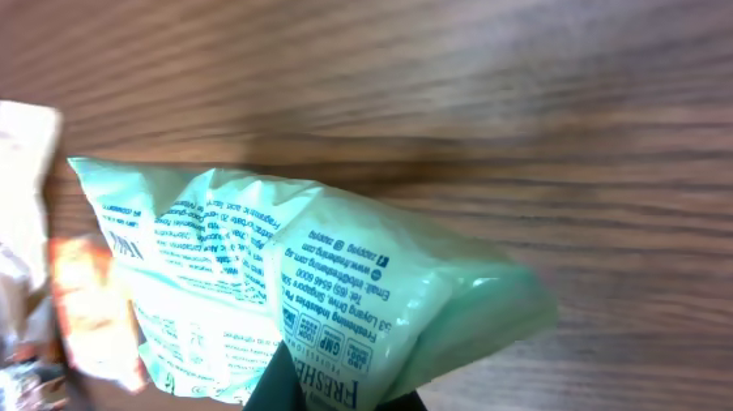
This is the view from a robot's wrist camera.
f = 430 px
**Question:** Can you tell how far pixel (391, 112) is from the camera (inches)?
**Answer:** 6.0

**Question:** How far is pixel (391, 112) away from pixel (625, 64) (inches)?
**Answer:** 2.8

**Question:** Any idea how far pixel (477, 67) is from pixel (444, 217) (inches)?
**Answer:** 2.1

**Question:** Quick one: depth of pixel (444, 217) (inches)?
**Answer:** 6.2

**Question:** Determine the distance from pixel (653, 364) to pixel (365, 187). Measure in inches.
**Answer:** 4.5

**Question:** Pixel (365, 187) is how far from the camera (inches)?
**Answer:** 6.4

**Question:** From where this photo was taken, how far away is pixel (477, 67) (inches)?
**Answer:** 5.5

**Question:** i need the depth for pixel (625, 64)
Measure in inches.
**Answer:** 5.0

